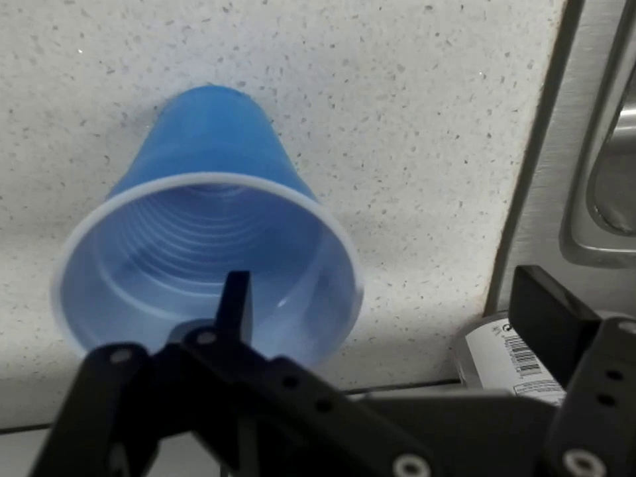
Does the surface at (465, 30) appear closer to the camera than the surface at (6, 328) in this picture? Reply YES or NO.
YES.
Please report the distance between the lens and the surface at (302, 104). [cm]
23.5 cm.
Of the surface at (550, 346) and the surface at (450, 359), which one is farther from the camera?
The surface at (450, 359).
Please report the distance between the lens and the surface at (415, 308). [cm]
33.4 cm.
